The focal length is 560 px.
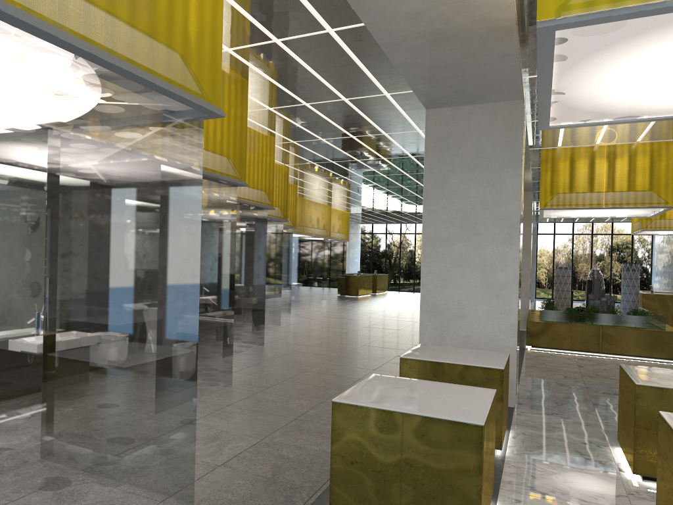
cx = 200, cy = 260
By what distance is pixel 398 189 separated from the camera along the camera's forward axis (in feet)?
86.3

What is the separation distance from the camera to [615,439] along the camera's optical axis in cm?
810

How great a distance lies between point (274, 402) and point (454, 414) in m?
5.00

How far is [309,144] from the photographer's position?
1672cm

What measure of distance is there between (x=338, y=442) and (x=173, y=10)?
13.6 ft

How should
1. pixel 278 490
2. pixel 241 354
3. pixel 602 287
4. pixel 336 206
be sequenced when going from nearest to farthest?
pixel 278 490
pixel 241 354
pixel 602 287
pixel 336 206

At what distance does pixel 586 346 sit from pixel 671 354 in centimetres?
188

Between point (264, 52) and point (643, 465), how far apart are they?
7642 millimetres

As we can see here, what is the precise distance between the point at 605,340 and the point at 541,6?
15.4 meters

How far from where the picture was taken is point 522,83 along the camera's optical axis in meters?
8.91

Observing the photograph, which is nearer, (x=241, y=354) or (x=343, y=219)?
(x=241, y=354)

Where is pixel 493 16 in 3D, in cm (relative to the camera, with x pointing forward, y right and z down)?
(655, 343, -285)

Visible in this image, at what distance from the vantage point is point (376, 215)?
41.0m

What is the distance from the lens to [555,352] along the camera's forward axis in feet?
53.6

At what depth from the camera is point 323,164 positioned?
20.0 m

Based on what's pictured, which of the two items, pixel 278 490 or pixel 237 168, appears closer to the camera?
pixel 278 490

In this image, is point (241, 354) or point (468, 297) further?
point (241, 354)

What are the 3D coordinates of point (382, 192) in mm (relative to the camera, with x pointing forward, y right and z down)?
(27460, 8953, -3362)

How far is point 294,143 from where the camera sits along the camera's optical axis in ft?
54.5

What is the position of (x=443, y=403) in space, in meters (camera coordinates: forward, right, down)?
(5.25, 2.27, 1.33)

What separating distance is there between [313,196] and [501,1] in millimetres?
24817

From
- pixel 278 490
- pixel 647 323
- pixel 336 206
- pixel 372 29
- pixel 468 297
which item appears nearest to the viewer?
pixel 278 490

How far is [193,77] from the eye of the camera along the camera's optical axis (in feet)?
16.9
